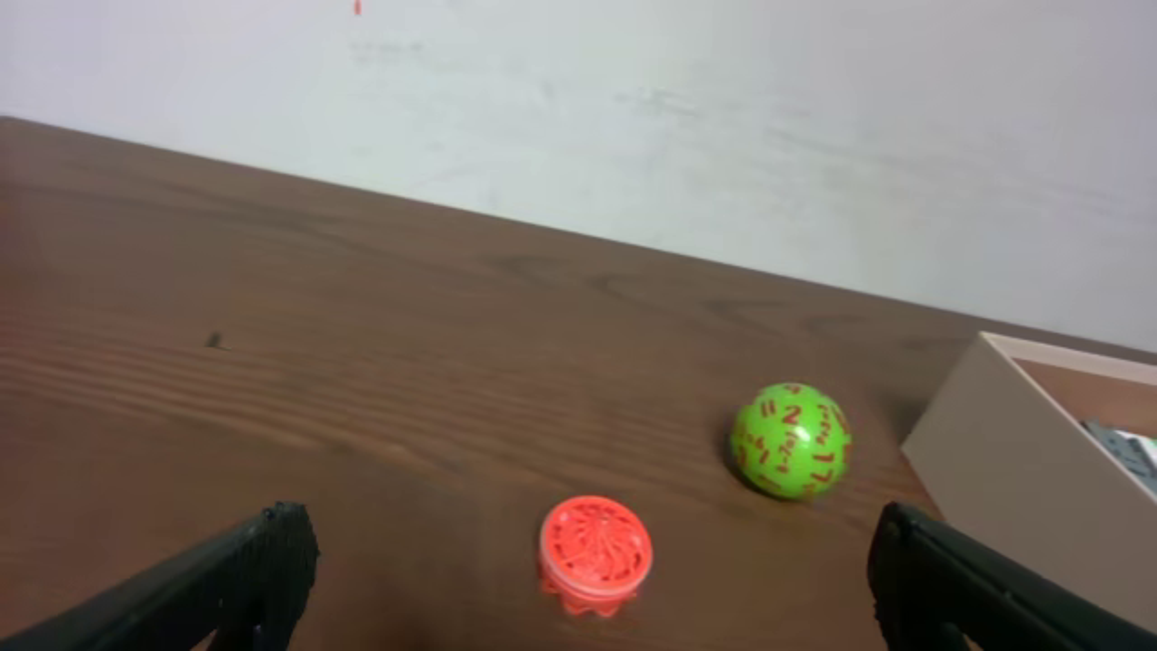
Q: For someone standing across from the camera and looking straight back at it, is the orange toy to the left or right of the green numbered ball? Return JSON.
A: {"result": "right"}
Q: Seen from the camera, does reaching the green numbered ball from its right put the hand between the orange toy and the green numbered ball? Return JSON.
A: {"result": "no"}
